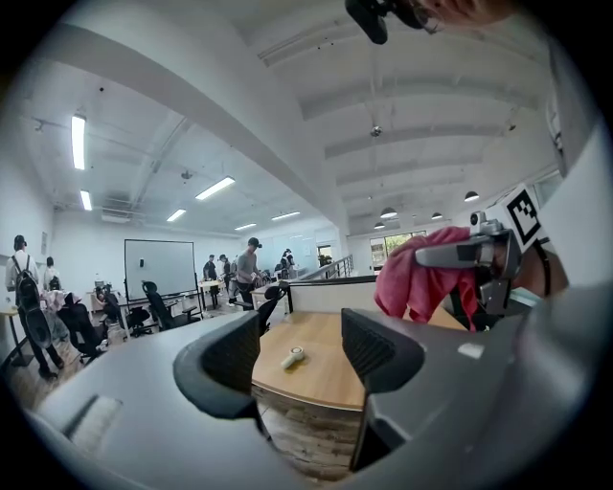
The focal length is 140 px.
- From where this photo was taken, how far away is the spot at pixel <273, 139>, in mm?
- About 1154 mm from the camera.
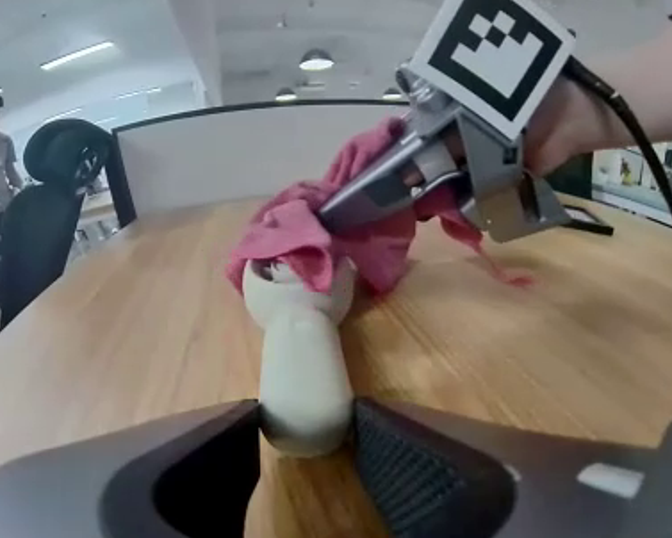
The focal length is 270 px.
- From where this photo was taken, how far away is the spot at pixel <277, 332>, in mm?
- About 131 mm from the camera.
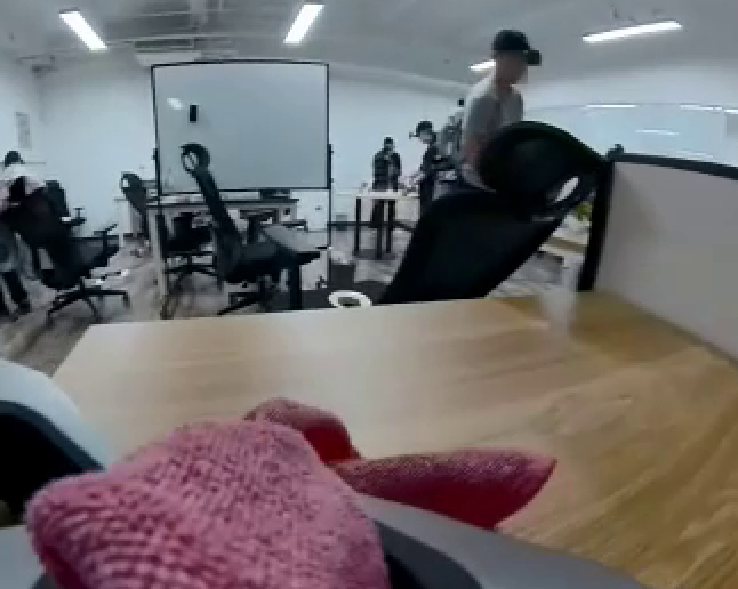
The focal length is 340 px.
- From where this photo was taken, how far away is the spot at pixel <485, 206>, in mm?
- About 643 mm from the camera.
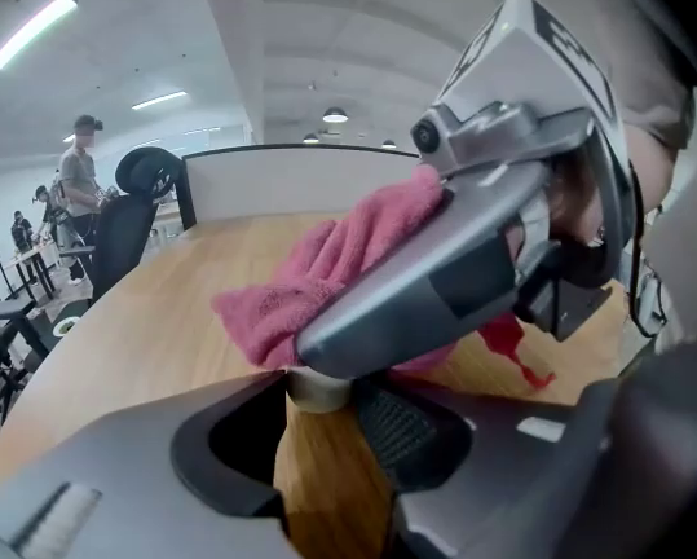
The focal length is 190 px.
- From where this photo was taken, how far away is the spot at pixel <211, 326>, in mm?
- About 154 mm from the camera.
